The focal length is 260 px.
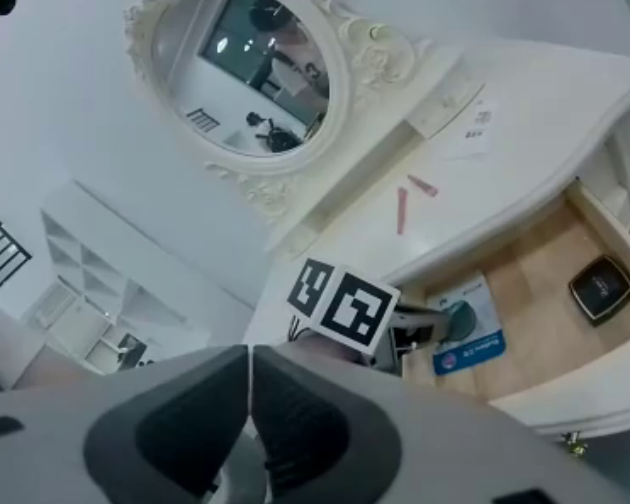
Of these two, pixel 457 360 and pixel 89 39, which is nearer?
pixel 457 360

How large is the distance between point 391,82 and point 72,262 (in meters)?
1.913

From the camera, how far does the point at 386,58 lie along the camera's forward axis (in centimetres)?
49.9

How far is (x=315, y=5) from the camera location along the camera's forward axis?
0.435m

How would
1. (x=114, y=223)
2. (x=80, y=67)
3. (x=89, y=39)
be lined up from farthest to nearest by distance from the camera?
(x=114, y=223) > (x=80, y=67) > (x=89, y=39)

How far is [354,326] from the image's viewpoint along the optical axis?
0.754 feet

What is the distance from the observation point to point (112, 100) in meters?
0.670

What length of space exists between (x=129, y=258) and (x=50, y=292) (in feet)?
7.868

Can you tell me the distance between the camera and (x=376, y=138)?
0.547 metres

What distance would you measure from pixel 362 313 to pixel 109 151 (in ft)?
3.994

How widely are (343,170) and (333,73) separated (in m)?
0.242

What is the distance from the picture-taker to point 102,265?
109.9 cm

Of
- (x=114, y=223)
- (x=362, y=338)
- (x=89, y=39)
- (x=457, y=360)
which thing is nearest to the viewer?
(x=362, y=338)

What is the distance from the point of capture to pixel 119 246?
1.059 meters

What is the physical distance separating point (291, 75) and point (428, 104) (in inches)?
14.21

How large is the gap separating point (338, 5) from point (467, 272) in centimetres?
60.9

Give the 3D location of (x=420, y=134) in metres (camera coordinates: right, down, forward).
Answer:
(0.262, -0.271, 0.578)

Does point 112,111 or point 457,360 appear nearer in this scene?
point 457,360

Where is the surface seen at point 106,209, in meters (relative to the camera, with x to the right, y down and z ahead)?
(-1.113, -0.210, 1.072)

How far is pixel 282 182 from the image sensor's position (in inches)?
30.89

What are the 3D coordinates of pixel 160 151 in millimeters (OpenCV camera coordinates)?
(-586, -386, 818)

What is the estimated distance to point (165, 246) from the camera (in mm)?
1217

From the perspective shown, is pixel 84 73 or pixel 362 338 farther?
pixel 84 73
